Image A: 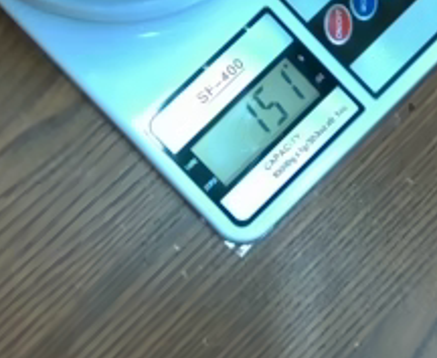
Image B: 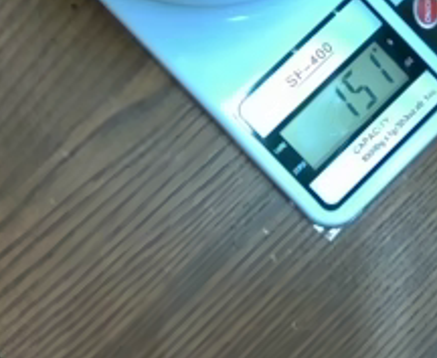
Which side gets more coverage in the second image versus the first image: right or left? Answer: Left.
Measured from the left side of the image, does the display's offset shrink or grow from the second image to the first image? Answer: Shrink.
